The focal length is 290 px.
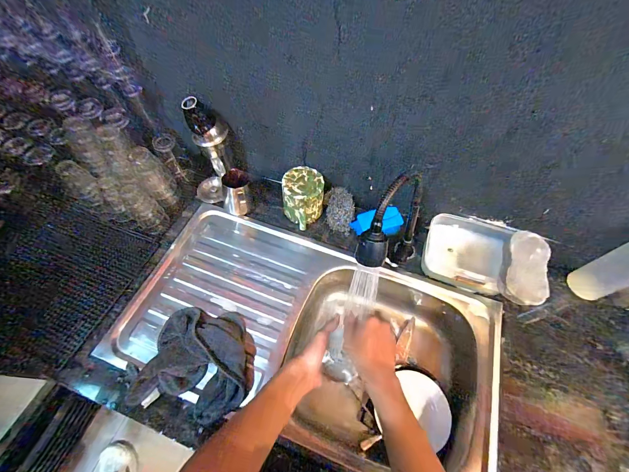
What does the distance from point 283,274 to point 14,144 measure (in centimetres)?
66.8

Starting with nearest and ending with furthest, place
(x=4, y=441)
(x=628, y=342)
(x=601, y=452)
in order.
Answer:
(x=601, y=452), (x=628, y=342), (x=4, y=441)

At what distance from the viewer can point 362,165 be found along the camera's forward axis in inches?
27.28

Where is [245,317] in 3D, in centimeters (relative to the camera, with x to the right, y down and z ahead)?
(-14.2, 16.8, 58.9)

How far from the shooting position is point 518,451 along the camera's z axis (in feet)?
1.615

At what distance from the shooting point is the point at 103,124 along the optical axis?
0.633 meters

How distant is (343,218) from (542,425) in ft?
1.804

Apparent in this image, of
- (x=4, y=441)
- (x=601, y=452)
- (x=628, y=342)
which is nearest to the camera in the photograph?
(x=601, y=452)

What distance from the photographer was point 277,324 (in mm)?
592

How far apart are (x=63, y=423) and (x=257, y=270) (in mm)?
1041

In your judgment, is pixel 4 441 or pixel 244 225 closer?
pixel 244 225

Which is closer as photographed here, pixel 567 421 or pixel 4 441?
pixel 567 421

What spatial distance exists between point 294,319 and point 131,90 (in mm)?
634

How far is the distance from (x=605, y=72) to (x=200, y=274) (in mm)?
828

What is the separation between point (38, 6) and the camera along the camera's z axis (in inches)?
23.37

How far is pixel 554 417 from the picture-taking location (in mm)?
517

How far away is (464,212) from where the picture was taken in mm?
653

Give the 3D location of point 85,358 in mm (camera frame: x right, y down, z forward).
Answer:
(-445, 238, 556)

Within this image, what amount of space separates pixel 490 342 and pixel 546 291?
5.70 inches

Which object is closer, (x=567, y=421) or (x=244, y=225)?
(x=567, y=421)

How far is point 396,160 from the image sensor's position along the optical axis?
2.168 ft

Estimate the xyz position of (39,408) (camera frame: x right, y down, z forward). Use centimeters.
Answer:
(-92.0, 57.6, 95.6)

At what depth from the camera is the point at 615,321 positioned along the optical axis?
0.610m
